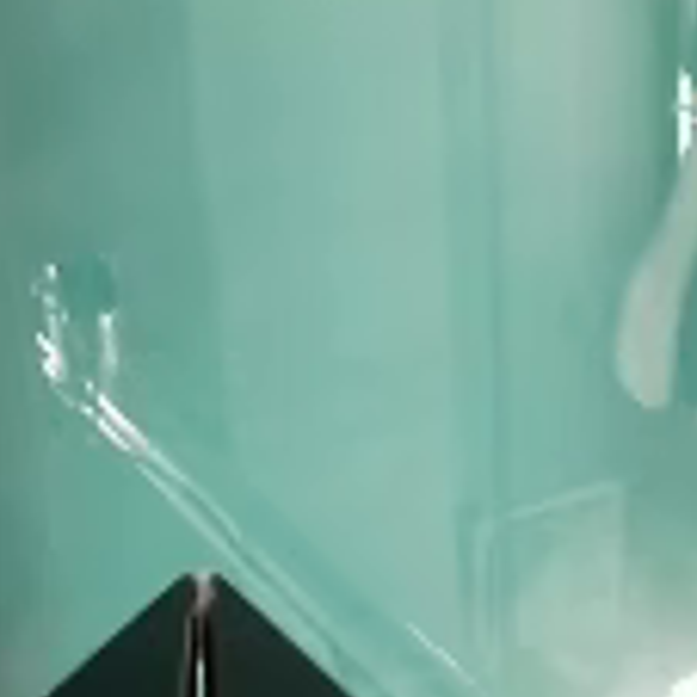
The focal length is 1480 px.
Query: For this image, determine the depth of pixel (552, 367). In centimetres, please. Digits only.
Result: 39.0
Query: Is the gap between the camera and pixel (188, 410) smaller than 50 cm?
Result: Yes.
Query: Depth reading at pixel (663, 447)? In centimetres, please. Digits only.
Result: 41.5
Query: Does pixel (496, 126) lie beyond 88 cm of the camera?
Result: No.
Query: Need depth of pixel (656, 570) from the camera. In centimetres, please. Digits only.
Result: 43.3
